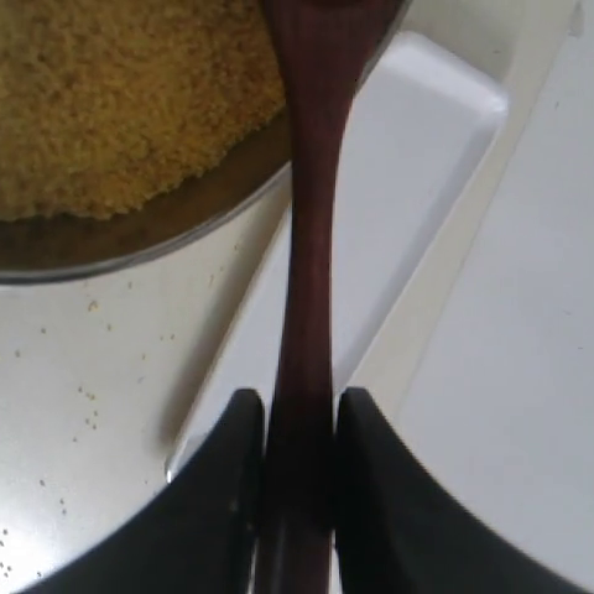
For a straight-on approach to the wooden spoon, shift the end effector 5 millimeters right and 72 millimeters up.
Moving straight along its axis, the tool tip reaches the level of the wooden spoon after 12 millimeters.
